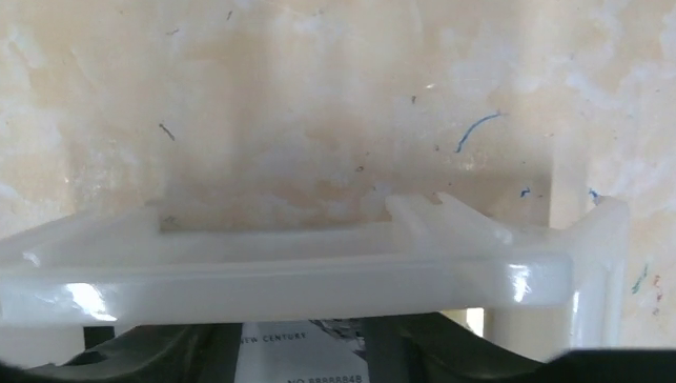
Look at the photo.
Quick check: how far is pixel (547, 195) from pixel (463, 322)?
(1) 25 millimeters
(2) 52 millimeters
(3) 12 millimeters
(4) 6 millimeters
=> 2
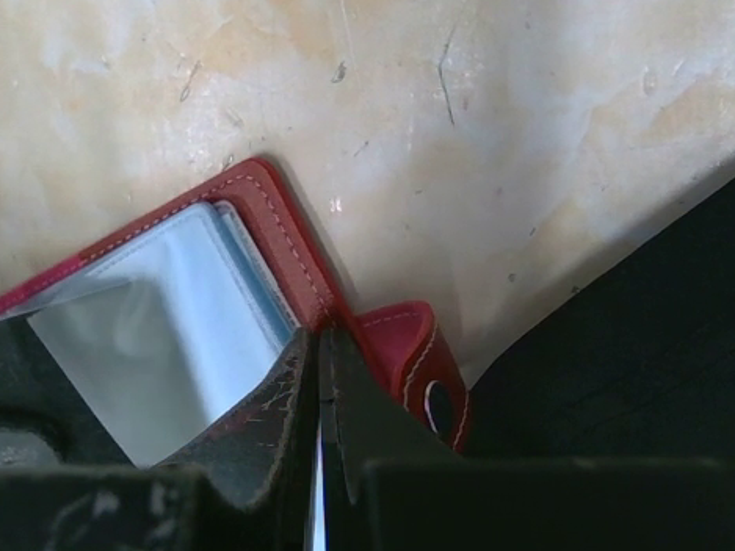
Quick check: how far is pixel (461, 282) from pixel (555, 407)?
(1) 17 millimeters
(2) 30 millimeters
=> 2
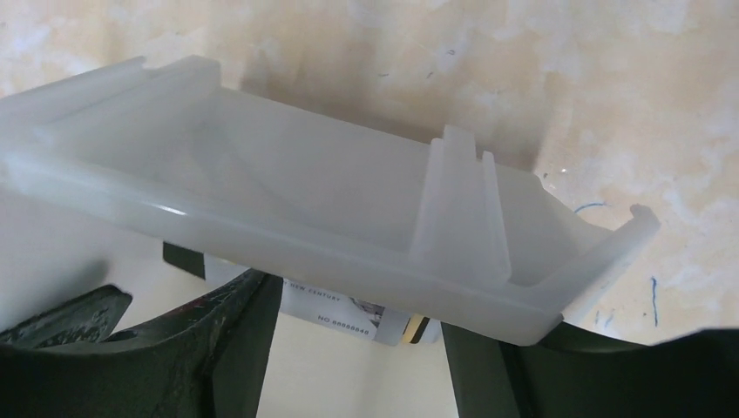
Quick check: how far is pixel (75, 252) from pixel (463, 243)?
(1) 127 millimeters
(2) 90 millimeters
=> 1
